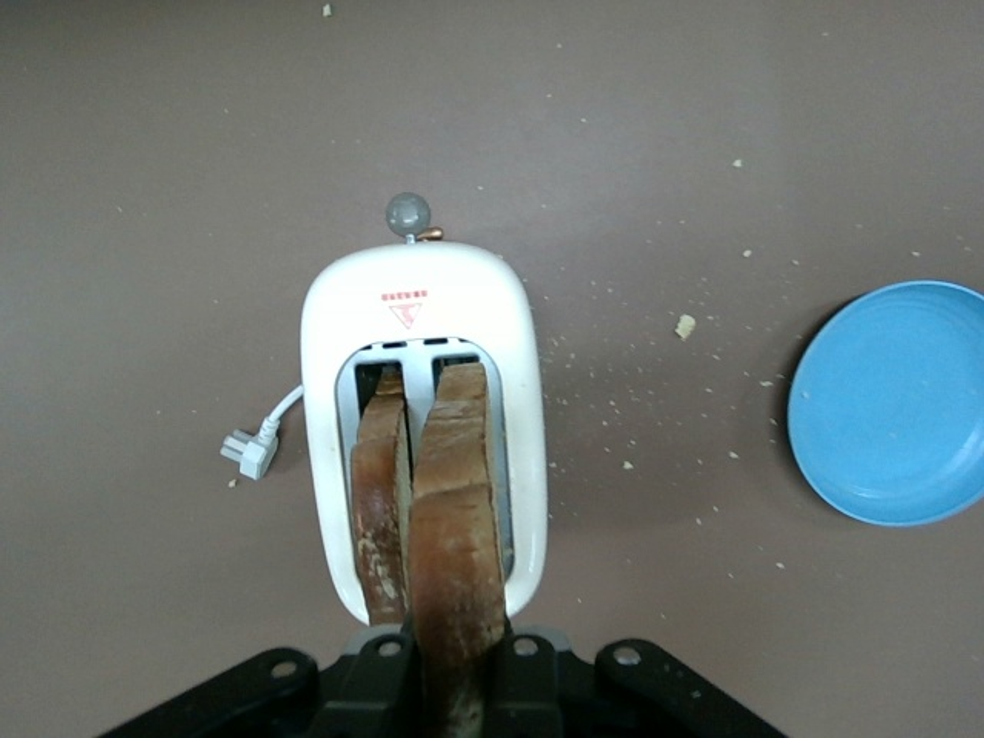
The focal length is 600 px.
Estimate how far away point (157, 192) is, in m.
0.455
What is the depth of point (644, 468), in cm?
49.8
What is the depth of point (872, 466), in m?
0.496
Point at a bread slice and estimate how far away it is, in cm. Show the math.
Position in the image: (455, 565)
Opposite edges: (409, 553), (498, 548)
Apparent size = √((498 − 409)² + (553 − 548)²) = 89 px
Real size ≈ 1.6 cm
Depth = focal length × real size / apparent size = 600 × 1.6 / 89 = 10.8 cm
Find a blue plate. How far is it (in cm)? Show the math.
Position in the image: (886, 395)
Opposite edges: (886, 288), (886, 525)
Apparent size = 525 − 288 = 237 px
Real size ≈ 19.4 cm
Depth = focal length × real size / apparent size = 600 × 19.4 / 237 = 49.1 cm
